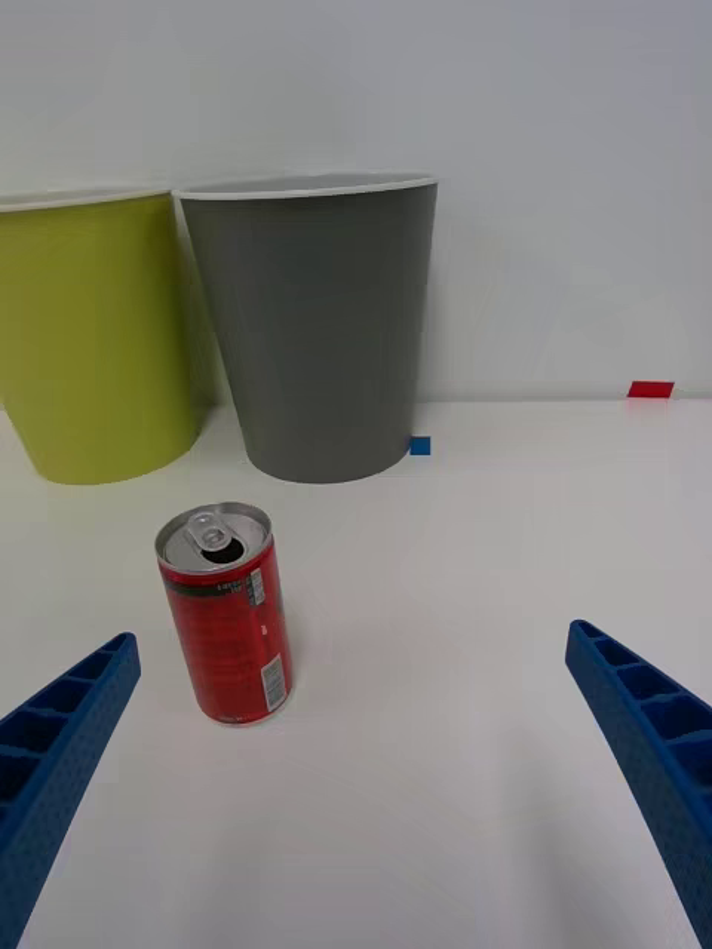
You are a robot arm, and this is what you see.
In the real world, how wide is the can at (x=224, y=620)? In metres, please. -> ~0.050 metres
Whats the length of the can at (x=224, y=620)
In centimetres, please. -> ~11.0 centimetres
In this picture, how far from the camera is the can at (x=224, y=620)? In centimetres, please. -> ~25.4 centimetres
